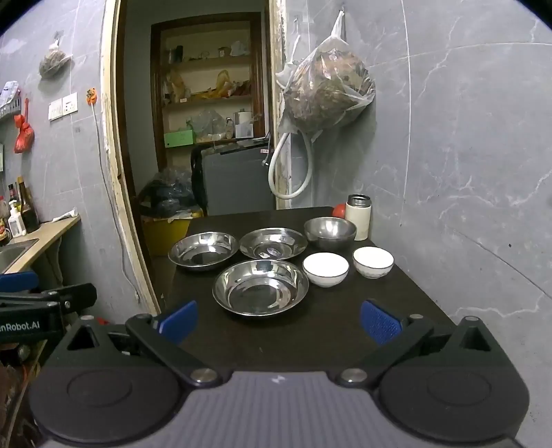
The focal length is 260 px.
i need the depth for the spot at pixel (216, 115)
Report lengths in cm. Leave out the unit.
199.7

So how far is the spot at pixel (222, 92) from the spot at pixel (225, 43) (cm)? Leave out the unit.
53.3

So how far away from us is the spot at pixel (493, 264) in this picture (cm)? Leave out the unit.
26.6

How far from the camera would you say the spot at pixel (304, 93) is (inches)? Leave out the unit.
22.4

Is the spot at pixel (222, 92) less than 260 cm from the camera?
Yes

